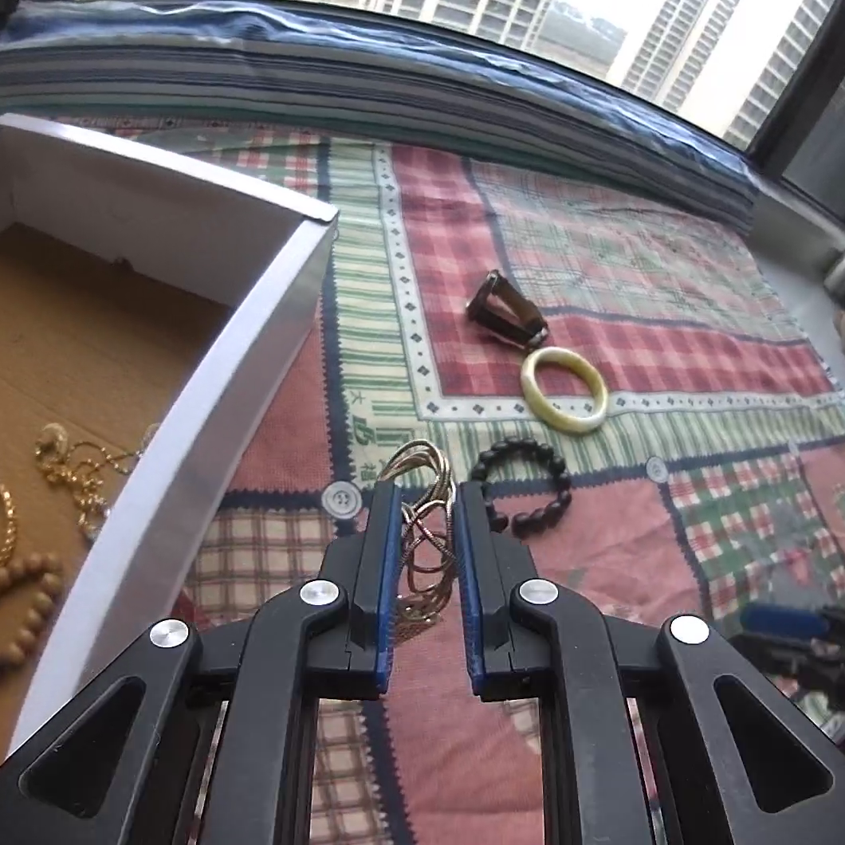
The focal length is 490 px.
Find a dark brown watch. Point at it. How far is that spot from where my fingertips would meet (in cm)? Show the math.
Where the fingertips would meet: pixel (421, 500), depth ≈ 13.1 cm
Dark brown watch: pixel (508, 315), depth ≈ 37.5 cm
Ahead = object depth - fingertip depth = 37.5 - 13.1 = 24.4 cm
Right of the fingertips ≈ 6.6 cm
Down from the fingertips ≈ -7.8 cm
Straight-line distance = sqrt(ahead^2 + right^2 + down^2) = sqrt(24.4^2 + 6.6^2 + (-7.8)^2) = 26.5 cm
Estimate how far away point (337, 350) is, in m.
0.33
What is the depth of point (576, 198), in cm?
57.5
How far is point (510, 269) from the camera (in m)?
0.44
